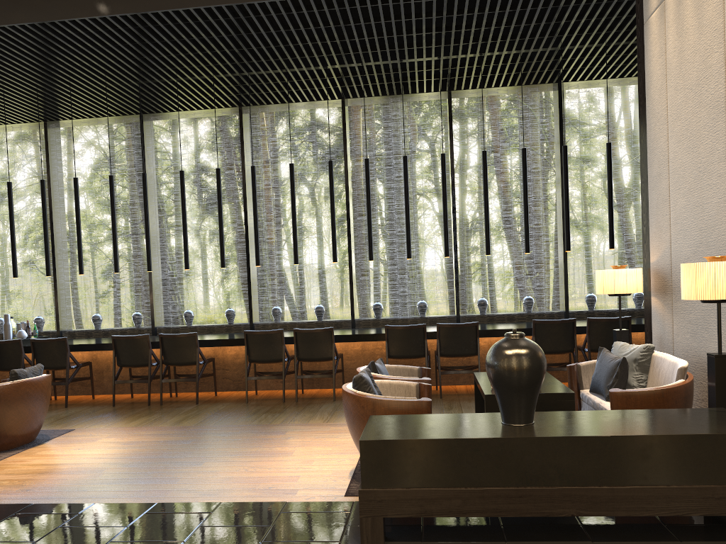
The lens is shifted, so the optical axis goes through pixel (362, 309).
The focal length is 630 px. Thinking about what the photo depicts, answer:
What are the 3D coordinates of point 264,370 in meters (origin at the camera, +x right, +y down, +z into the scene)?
(-1.25, 0.77, 7.96)

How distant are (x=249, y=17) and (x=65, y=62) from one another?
7.26 ft

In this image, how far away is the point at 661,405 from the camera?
12.5 feet

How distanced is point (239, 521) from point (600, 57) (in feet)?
23.0

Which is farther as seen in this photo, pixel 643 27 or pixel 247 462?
pixel 643 27

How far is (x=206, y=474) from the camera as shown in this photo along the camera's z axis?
14.4ft

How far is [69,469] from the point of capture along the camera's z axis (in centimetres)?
467

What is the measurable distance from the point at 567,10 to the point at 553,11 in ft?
2.04

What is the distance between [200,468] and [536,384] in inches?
102

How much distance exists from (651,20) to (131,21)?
480 cm

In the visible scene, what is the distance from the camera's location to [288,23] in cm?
627

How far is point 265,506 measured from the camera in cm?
368

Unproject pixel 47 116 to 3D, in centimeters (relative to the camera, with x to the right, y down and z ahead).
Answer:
(-457, -280, 911)

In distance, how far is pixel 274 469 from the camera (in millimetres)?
4451

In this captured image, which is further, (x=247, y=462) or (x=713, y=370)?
(x=247, y=462)

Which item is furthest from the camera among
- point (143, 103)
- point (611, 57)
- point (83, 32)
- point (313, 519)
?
point (143, 103)

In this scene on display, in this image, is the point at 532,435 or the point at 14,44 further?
the point at 14,44

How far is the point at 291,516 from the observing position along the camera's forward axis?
349 cm

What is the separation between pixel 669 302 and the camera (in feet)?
16.4

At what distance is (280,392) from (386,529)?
464cm

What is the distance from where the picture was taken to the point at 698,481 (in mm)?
2901

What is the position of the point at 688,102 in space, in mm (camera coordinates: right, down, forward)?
(2331, -1484, 4500)

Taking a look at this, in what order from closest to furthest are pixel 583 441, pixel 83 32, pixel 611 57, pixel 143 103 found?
pixel 583 441 → pixel 83 32 → pixel 611 57 → pixel 143 103
